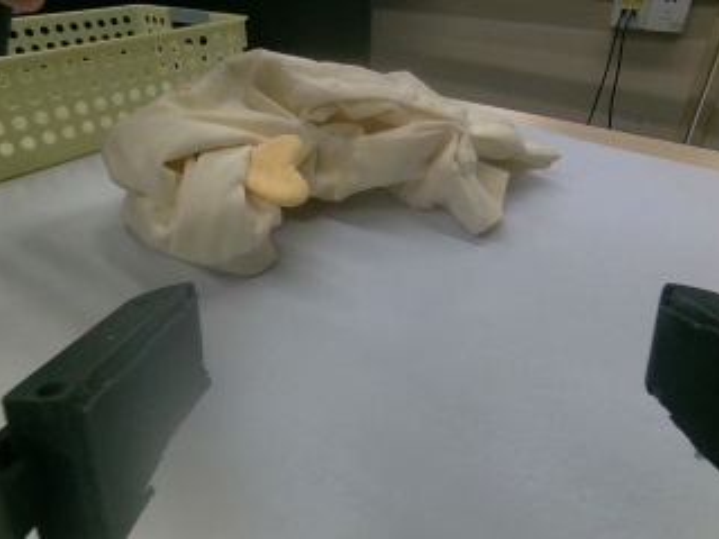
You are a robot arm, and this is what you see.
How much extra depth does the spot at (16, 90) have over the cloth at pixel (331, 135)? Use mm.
64 mm

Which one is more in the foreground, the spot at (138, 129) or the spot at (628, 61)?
the spot at (138, 129)

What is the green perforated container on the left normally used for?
Storing and carrying items

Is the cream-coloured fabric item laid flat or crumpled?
The cream-coloured fabric item is crumpled.

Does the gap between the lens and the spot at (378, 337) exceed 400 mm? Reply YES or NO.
NO

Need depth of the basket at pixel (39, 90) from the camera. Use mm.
361 mm

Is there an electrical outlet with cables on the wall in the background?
Yes, there is an electrical outlet with cables on the wall in the background.

